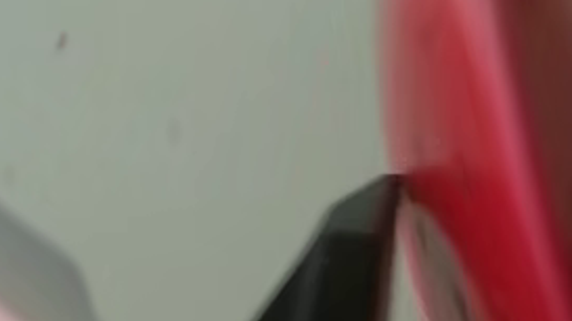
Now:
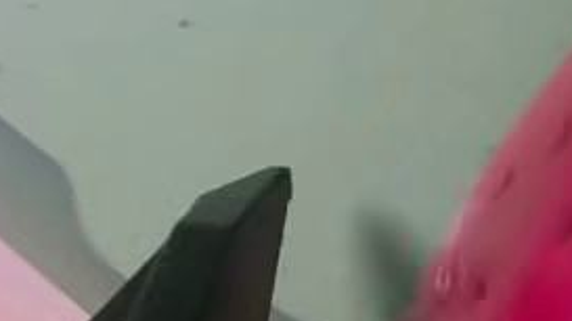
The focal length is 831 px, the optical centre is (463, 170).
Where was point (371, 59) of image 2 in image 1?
[342, 154]
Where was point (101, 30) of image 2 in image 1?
[103, 138]
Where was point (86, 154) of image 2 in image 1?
[96, 248]
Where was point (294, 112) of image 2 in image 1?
[276, 204]
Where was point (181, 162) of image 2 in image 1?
[179, 253]
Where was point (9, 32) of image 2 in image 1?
[23, 143]
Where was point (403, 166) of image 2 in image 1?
hidden
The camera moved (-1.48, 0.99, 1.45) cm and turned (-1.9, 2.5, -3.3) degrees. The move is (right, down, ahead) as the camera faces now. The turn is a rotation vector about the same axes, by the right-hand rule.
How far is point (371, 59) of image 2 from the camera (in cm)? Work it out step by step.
In image 1: (342, 154)
Lens distortion: small
Corrected for the turn = (342, 154) rotated by (1.9, -2.5, 3.3) degrees = (306, 118)
Parallax in x = 306 - 371 = -65 px
Pixels from centre = 306 - 463 = -157 px
Depth = (focal length * move right - pixels from centre * move ahead) / parallax = (831 * (-1.48) - (-157) * 1.45) / (-65) = (-1229.88 - (-227.65)) / (-65) = -1002.23 / (-65) = 15.4 cm
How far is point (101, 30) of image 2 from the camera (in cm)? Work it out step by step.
In image 1: (103, 138)
Lens distortion: small
Corrected for the turn = (103, 138) rotated by (1.9, -2.5, 3.3) degrees = (62, 87)
Parallax in y = 87 - 30 = 57 px
Pixels from centre = 87 - 170 = -83 px
Depth = (focal length * move down - pixels from centre * move ahead) / parallax = (831 * 0.99 - (-83) * 1.45) / 57 = (822.69 - (-120.35)) / 57 = 943.04 / 57 = 16.5 cm
